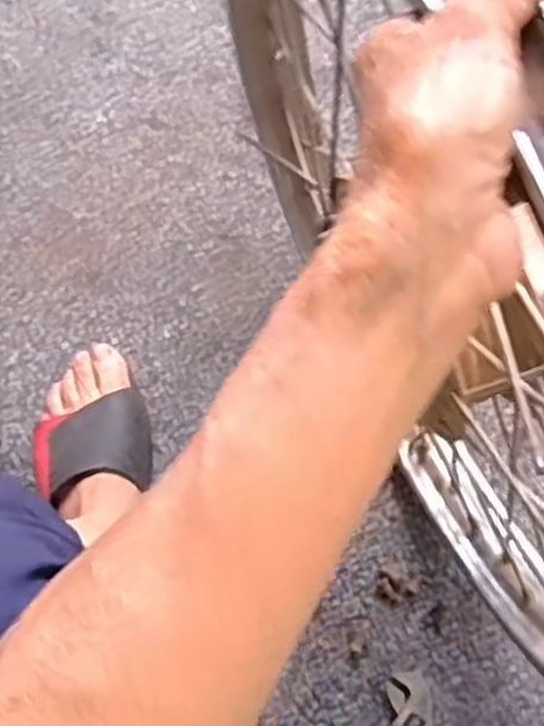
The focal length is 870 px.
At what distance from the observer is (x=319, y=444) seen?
0.224m

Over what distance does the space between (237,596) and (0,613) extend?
0.072 m

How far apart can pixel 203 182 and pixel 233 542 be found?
58.1 cm

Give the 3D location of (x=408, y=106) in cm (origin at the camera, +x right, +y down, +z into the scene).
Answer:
(3.6, -6.8, 22.7)

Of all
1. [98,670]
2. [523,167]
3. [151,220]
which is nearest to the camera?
[98,670]

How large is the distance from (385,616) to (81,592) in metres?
0.499

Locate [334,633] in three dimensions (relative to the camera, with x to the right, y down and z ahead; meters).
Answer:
(0.049, 0.207, 0.682)

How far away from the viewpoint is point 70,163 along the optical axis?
2.508 feet

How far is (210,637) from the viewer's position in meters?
0.213

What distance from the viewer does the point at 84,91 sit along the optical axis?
780 mm

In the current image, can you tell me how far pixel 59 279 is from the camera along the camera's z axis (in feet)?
2.425

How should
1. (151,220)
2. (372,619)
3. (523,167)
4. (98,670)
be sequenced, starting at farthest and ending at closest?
(151,220), (372,619), (523,167), (98,670)

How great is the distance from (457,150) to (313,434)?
82 mm

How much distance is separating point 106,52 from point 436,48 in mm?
626

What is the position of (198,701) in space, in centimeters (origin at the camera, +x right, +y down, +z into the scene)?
(-1.7, 8.0, 21.1)

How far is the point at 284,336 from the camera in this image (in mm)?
227

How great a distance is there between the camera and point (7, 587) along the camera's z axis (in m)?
0.256

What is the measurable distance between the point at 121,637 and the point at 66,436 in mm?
463

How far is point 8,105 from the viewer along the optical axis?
0.776 meters

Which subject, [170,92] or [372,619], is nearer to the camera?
[372,619]

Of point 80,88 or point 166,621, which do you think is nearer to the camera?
point 166,621

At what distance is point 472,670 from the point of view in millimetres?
672

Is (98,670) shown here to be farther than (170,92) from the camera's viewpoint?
No
